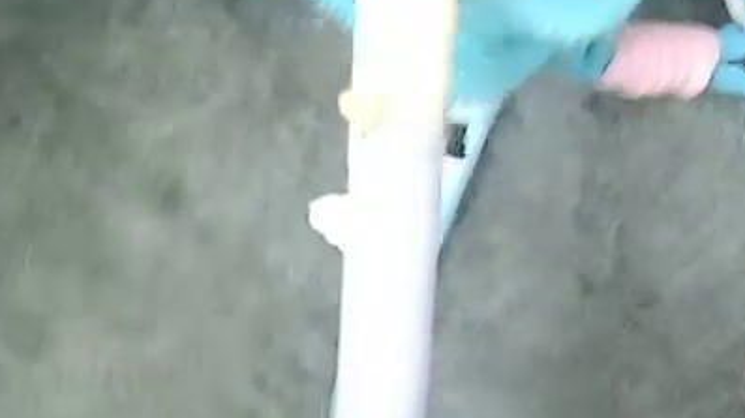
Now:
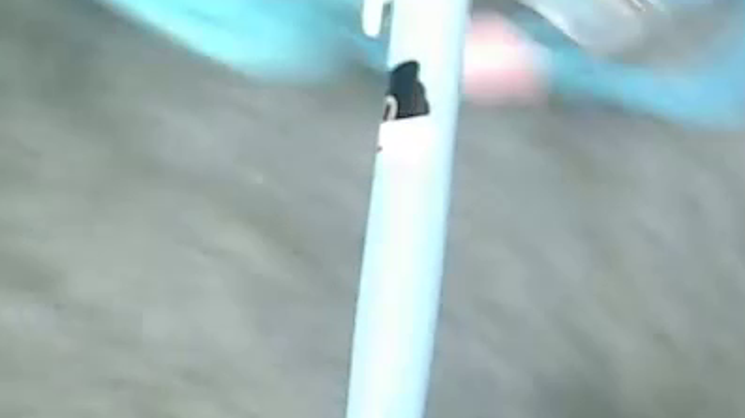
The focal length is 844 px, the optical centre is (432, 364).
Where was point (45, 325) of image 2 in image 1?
[192, 248]
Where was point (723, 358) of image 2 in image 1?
out of view
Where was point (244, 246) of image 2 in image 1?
hidden
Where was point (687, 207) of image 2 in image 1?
out of view
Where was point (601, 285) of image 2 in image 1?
out of view
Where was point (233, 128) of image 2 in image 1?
hidden
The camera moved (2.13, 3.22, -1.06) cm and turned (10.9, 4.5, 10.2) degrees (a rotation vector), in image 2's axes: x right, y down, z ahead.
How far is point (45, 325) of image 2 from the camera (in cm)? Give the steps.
Match in image 1: (192, 248)
Lens distortion: small
Without the rotation = (192, 248) rotated by (-10.9, -4.5, -10.2) degrees = (117, 459)
Parallax in y = 459 - 325 = 134 px
Pixels from centre = 459 - 364 = 95 px
Depth = (focal length * move down - pixels from centre * move ahead) / parallax = (844 * 3.22 - 95 * (-1.06)) / 134 = (2717.68 - (-100.7)) / 134 = 2818.38 / 134 = 21.0 cm
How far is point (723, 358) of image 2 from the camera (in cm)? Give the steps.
Match in image 1: out of view, so can't triangulate
Estimated depth: about 24.6 cm
